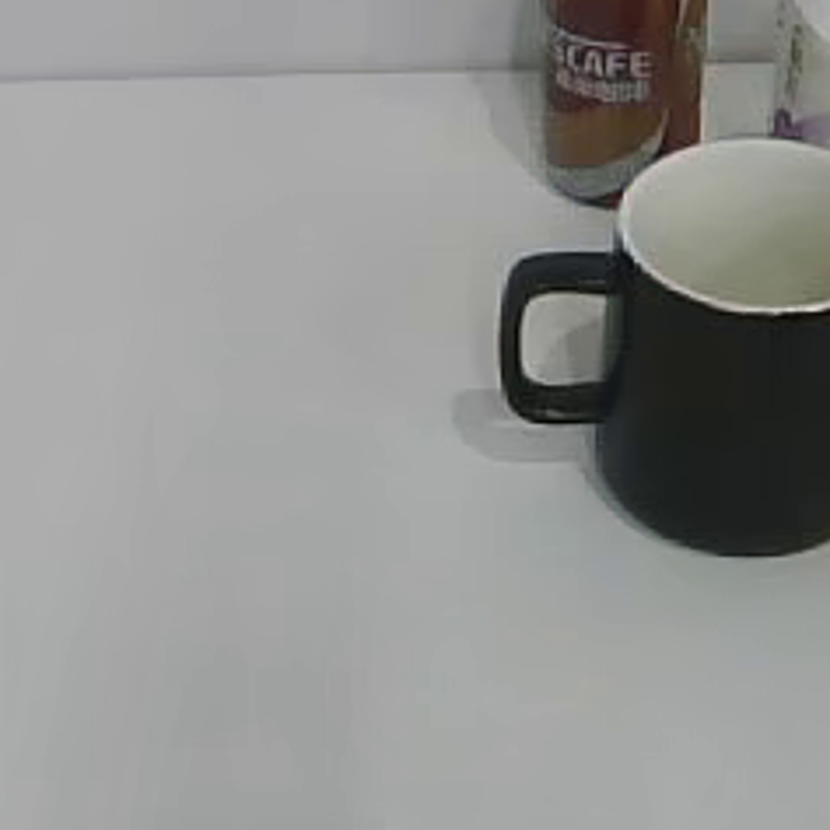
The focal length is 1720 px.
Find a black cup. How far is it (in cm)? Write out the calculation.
Pixel: (747, 400)
Opposite edges: (695, 546), (710, 144)
Apparent span = sqrt((710 - 695)^2 + (546 - 144)^2) = 402 px
Actual span: about 11.4 cm
Depth = focal length * actual span / apparent span = 1720 * 11.4 / 402 = 48.8 cm
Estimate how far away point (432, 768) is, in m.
0.435
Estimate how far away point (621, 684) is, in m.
0.457
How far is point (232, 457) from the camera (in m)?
0.515
